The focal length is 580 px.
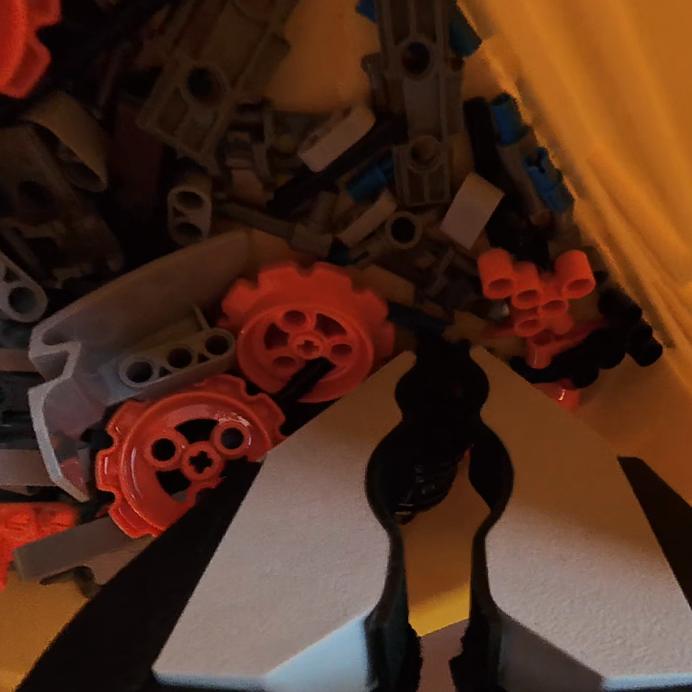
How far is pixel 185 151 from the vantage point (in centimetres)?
10.5

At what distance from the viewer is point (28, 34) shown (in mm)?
90

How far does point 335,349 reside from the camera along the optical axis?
13.4 centimetres

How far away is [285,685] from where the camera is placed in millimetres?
63

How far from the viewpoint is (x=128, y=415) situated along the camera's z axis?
12.6 cm

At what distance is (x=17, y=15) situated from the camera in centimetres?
8.5

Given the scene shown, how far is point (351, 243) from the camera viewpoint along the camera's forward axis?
12.3cm

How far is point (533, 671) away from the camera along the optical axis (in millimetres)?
62

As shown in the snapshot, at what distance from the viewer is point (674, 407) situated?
0.435 ft

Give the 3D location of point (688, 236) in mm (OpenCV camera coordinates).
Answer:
(30, -9, 46)
